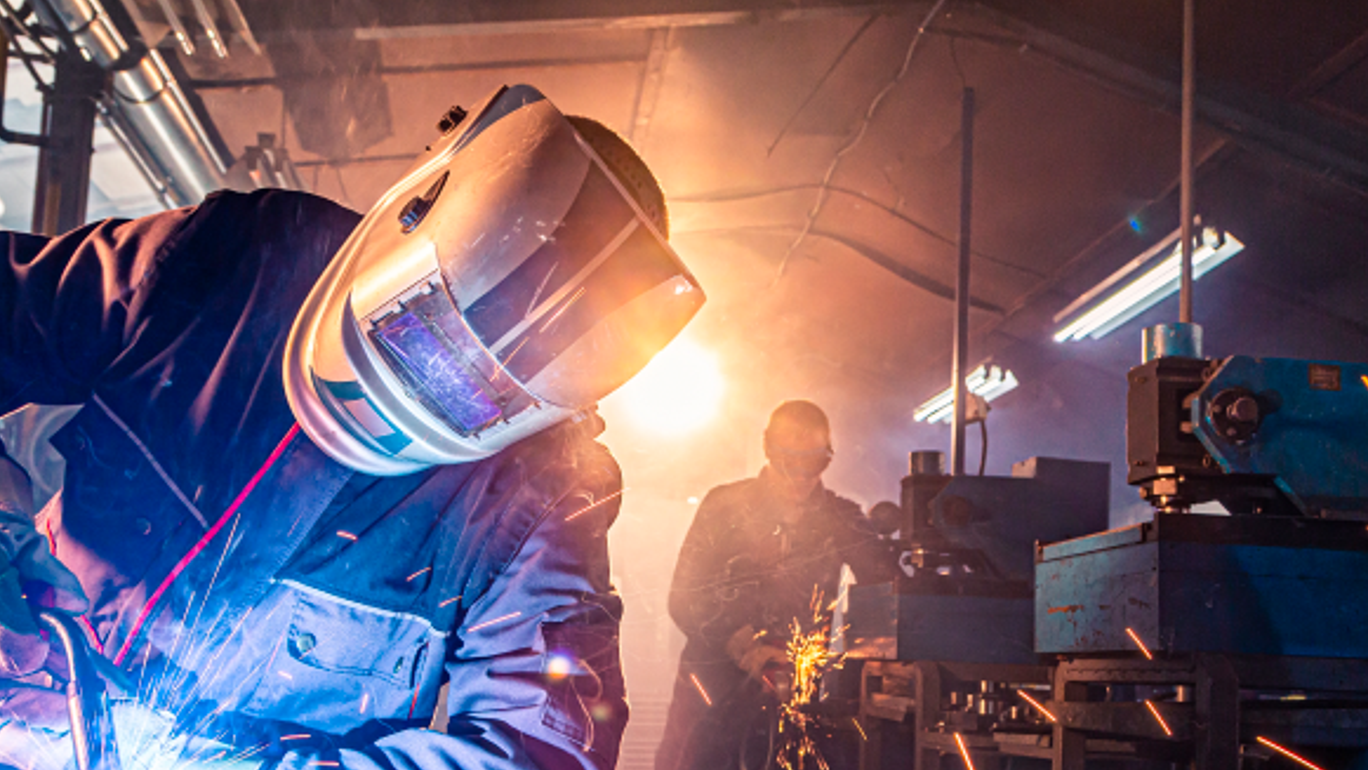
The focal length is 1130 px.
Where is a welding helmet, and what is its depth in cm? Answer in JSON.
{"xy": [483, 295], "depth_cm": 83.8}
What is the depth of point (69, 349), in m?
1.067
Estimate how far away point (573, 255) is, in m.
0.838
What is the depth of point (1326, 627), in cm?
109.9
